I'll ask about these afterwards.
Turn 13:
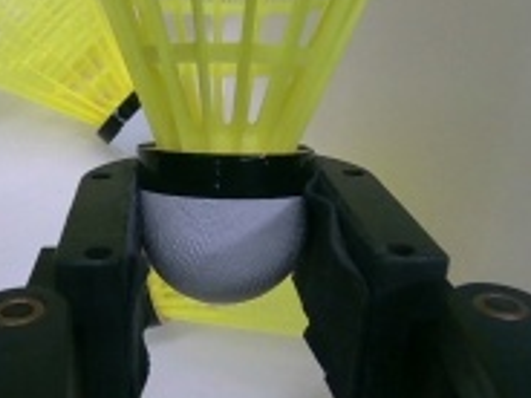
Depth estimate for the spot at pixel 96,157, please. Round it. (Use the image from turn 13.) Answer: The depth is 25 cm.
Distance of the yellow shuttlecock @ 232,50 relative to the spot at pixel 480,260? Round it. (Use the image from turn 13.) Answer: Around 20 cm, point to point.
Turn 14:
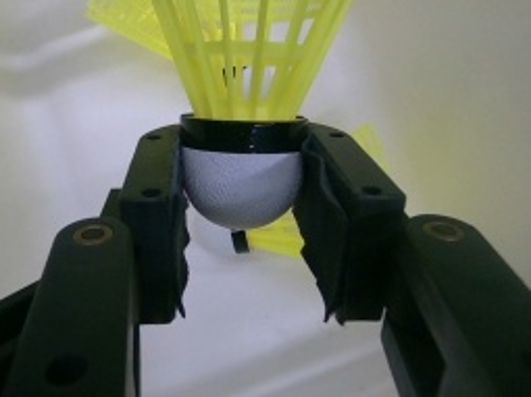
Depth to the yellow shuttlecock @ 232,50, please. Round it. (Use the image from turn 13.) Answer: 10 cm from the camera.
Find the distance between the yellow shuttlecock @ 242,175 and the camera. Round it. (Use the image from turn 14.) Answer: It's roughly 10 cm from the lens.
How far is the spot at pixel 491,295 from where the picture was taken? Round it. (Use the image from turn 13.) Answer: I'd say 8 cm.
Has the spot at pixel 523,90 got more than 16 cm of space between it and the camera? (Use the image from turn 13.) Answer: yes
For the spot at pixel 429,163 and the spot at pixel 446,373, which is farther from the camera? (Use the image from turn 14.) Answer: The spot at pixel 429,163 is farther.
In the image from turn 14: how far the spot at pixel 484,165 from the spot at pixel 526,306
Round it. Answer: Best guess: 19 cm.
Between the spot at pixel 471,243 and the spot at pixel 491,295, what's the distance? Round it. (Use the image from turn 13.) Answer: roughly 20 cm
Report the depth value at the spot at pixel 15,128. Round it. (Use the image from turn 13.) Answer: It's 25 cm away.
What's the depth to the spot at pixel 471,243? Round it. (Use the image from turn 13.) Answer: About 27 cm from the camera.
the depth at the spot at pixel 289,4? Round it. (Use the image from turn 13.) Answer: 10 cm from the camera.
